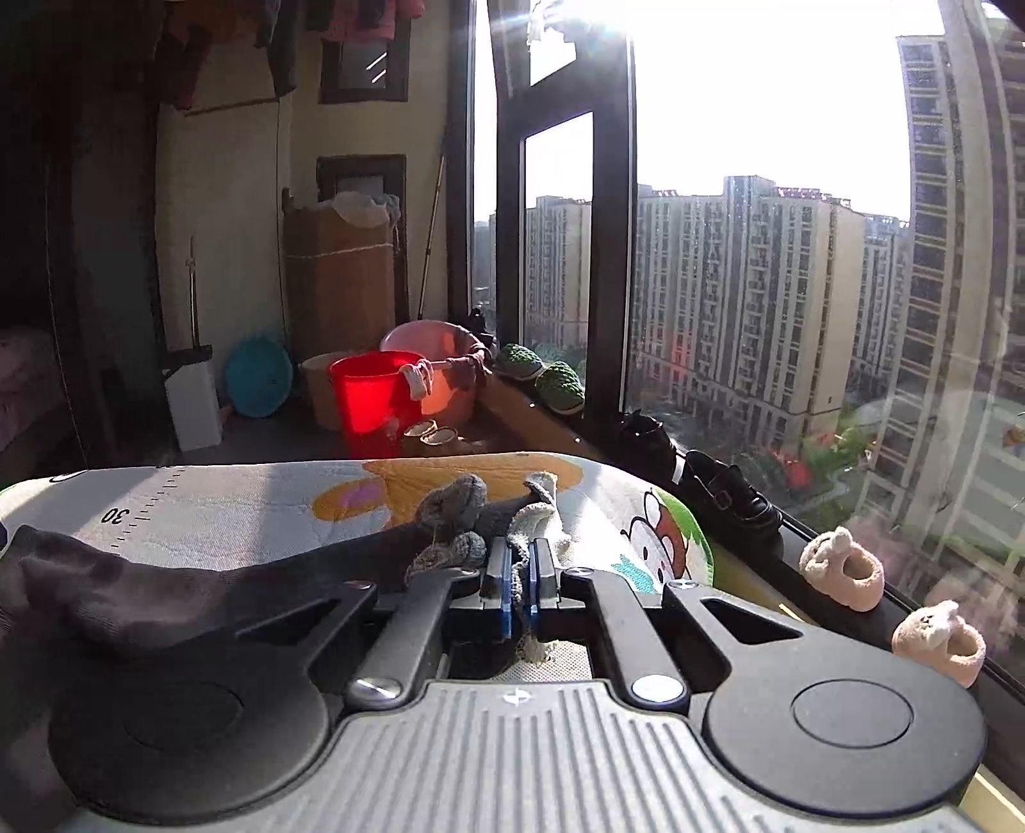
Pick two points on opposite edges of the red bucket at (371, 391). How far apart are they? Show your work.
Physical size ≈ 26.5 cm
Edges: (337, 404), (420, 404)
Size in the image = 420 − 337 = 83 px
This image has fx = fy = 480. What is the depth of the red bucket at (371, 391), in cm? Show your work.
Depth = focal length × physical size ÷ size in the image = 480 × 26.5 ÷ 83 = 153.3 cm
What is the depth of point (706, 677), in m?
0.06
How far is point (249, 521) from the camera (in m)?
0.32
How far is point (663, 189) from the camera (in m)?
0.98
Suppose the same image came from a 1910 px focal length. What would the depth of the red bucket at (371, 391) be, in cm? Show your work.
Depth = focal length × physical size ÷ size in the image = 1910 × 26.5 ÷ 83 = 609.8 cm
